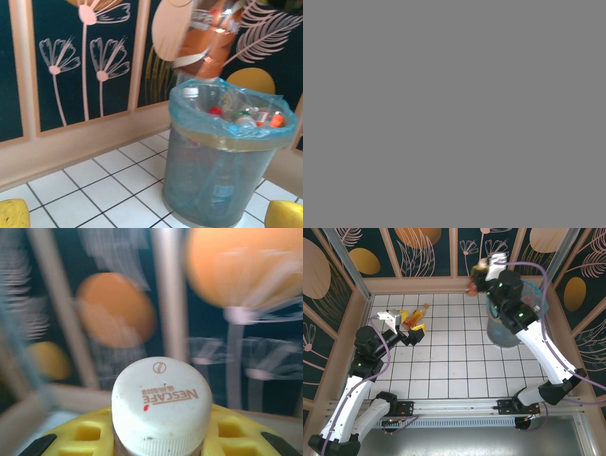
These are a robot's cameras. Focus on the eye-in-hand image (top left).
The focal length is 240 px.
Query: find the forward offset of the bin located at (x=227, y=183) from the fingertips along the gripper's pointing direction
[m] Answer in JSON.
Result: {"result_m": 0.313}
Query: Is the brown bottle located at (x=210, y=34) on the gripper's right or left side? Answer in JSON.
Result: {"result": "right"}
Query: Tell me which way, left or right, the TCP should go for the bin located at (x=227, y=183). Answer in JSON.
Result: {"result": "right"}
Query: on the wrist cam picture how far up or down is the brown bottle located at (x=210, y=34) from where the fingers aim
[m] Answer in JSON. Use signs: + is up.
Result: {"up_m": 0.042}
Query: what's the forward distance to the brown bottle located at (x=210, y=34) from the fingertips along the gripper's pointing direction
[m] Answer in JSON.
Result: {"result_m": 0.221}
